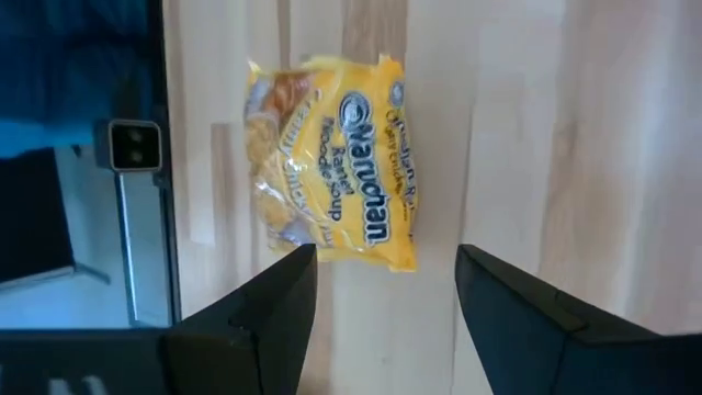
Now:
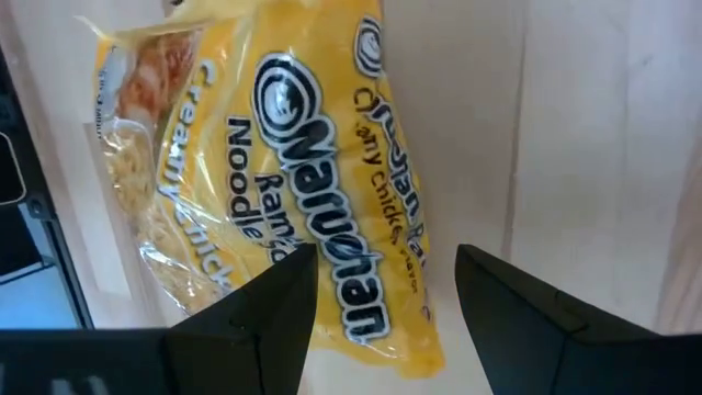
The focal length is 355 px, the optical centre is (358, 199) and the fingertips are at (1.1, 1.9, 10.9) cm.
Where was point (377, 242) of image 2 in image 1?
[388, 190]
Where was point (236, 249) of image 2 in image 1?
[312, 186]
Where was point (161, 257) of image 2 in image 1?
[267, 189]
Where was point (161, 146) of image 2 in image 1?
[286, 127]
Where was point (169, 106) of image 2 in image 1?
[291, 109]
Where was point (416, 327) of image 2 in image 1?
[403, 241]
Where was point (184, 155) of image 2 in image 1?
[298, 132]
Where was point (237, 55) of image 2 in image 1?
[333, 88]
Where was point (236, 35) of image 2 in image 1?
[334, 79]
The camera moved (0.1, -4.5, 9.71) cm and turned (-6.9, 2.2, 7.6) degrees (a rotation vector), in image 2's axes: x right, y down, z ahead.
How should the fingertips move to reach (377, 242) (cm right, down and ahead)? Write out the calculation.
Match in image 1: (388, 190)
Lens distortion: small
With the camera's turn undone = (388, 190) rotated by (6.9, -2.2, -7.6) degrees = (370, 144)
Parallax in y = 144 - 242 = -98 px
Pixels from centre = 144 - 199 = -55 px
Depth = (focal length * move down - pixels from centre * move ahead) / parallax = (355 * (-4.5) - (-55) * 9.71) / (-98) = (-1597.5 - (-534.05)) / (-98) = -1063.45 / (-98) = 10.9 cm
Right of the camera = (x - centre x) * depth / focal length = (377 - 358) * 10.9 / 355 = 0.6 cm
Down from the camera = (y - centre y) * depth / focal length = (242 - 199) * 10.9 / 355 = 1.3 cm
From the fingertips = (right, down, depth) - fingertips = (0.6, 1.3, 10.9) - (1.1, 1.9, 10.9) = (-0.5, -0.6, 0.0) cm
Would closing now pinch that exact spot? yes
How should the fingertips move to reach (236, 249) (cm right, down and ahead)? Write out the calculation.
Match in image 1: (312, 186)
Lens distortion: small
With the camera's turn undone = (312, 186) rotated by (6.9, -2.2, -7.6) degrees = (293, 150)
Parallax in y = 150 - 249 = -99 px
Pixels from centre = 150 - 199 = -49 px
Depth = (focal length * move down - pixels from centre * move ahead) / parallax = (355 * (-4.5) - (-49) * 9.71) / (-99) = (-1597.5 - (-475.79)) / (-99) = -1121.71 / (-99) = 11.3 cm
Right of the camera = (x - centre x) * depth / focal length = (236 - 358) * 11.3 / 355 = -3.9 cm
Down from the camera = (y - centre y) * depth / focal length = (249 - 199) * 11.3 / 355 = 1.6 cm
From the fingertips = (right, down, depth) - fingertips = (-3.9, 1.6, 11.3) - (1.1, 1.9, 10.9) = (-5.0, -0.3, 0.4) cm
Would closing now pinch that exact spot? maybe
